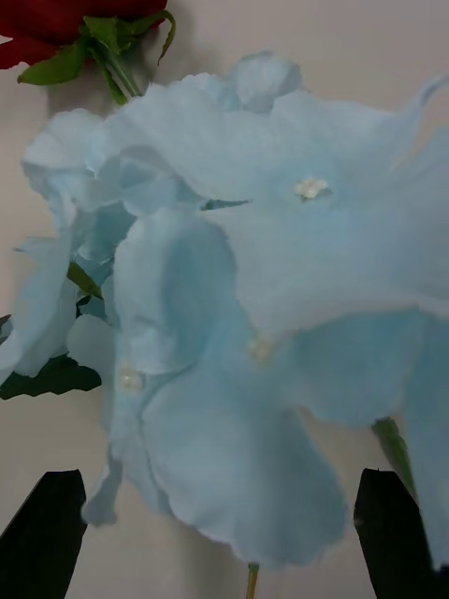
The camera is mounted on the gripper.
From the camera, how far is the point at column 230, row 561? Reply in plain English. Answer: The distance from the camera to the point at column 230, row 561 is 0.144 metres.
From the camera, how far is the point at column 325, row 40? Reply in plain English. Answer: The distance from the camera to the point at column 325, row 40 is 0.183 metres.
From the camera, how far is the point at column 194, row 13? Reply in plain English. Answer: The distance from the camera to the point at column 194, row 13 is 0.191 metres.
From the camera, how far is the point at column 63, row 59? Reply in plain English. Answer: The distance from the camera to the point at column 63, row 59 is 0.159 metres.
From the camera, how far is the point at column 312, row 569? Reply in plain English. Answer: The distance from the camera to the point at column 312, row 569 is 0.142 metres.
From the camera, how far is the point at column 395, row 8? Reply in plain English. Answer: The distance from the camera to the point at column 395, row 8 is 0.184 metres.
